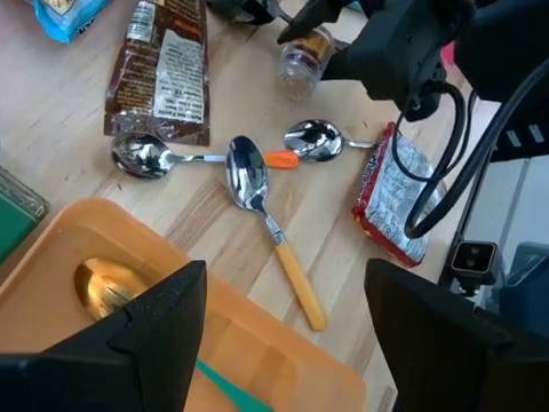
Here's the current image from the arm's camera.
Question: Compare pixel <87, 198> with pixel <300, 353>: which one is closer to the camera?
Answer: Pixel <87, 198>.

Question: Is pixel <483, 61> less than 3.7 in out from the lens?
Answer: No.

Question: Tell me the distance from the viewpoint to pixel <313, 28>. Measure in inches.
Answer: Approximately 11.9 in.

